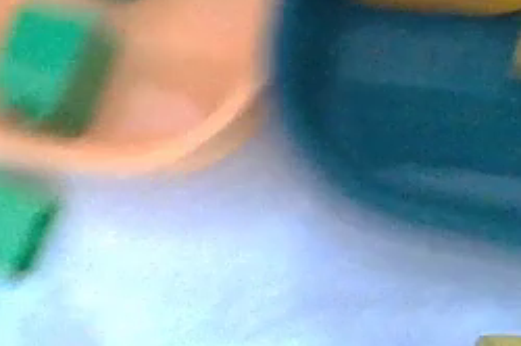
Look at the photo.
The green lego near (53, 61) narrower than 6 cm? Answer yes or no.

Yes

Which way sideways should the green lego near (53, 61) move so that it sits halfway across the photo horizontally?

Right

